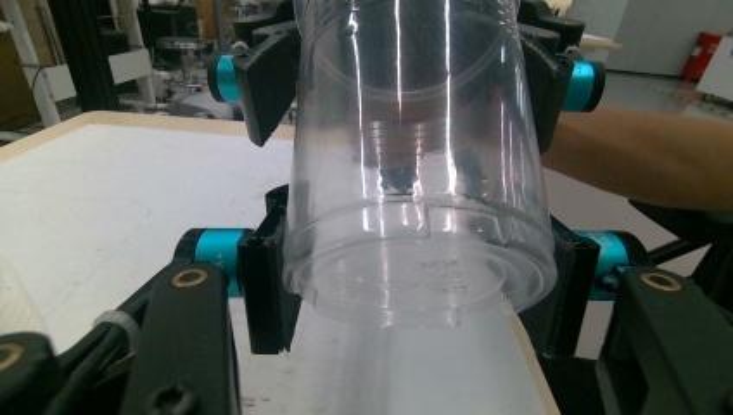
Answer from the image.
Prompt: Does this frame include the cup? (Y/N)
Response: Y

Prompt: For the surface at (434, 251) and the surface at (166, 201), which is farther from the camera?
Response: the surface at (166, 201)

